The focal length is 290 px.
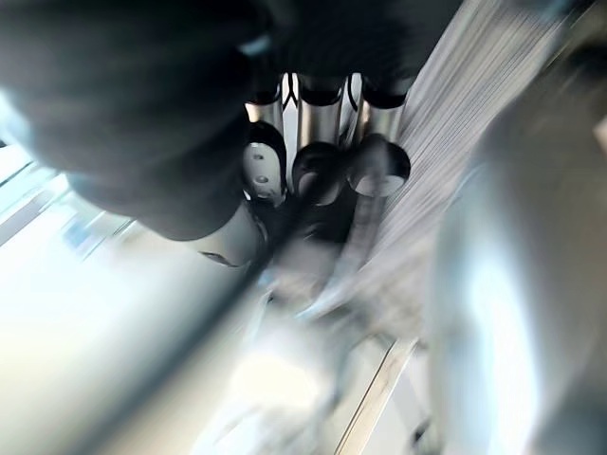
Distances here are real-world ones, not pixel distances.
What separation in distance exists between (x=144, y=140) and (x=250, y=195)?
0.235ft

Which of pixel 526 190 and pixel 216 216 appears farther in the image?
pixel 526 190

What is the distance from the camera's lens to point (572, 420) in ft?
0.317

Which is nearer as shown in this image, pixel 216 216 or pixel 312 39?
pixel 312 39

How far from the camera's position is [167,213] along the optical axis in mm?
85

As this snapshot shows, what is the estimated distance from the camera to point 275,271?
7.85 inches

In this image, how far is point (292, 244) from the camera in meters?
0.194

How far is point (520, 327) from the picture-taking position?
0.110m

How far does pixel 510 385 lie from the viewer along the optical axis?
0.112m

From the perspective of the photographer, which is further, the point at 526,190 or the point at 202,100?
the point at 526,190

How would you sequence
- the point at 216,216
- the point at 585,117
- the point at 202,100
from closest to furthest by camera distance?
the point at 202,100, the point at 216,216, the point at 585,117

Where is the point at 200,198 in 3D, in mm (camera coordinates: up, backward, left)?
(12, -84, 28)

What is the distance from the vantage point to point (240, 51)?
61mm

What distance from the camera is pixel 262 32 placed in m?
0.061

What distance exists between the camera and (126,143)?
0.061 metres

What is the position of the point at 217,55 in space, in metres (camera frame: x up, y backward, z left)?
(0.037, -0.058, 0.016)

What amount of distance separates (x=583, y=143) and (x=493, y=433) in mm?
128

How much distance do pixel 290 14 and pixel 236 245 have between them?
81mm

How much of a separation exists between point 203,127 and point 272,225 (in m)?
0.121

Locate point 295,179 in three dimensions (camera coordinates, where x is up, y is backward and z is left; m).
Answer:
(0.027, -0.130, 0.000)

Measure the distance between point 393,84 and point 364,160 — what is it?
33mm

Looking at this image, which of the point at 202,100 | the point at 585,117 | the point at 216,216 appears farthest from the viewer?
the point at 585,117

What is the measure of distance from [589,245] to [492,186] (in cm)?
4.5
